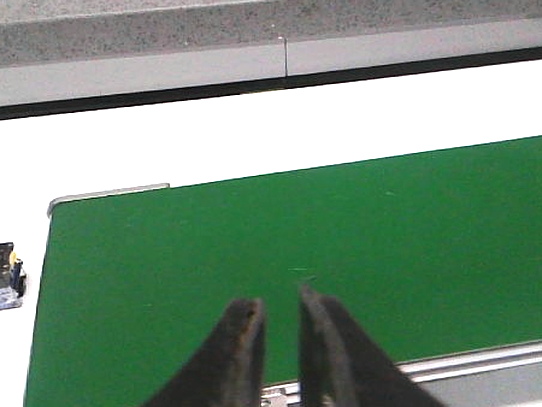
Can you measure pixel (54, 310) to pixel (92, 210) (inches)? 2.9
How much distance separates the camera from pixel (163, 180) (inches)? 19.5
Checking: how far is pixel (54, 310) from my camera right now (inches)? 13.0
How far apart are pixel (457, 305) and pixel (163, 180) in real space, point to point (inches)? 10.6
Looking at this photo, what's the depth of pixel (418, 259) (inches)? 13.4
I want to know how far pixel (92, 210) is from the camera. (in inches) 15.0
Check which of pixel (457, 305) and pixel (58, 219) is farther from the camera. pixel (58, 219)
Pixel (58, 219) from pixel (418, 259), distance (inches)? 8.8
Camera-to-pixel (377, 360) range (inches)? 3.5
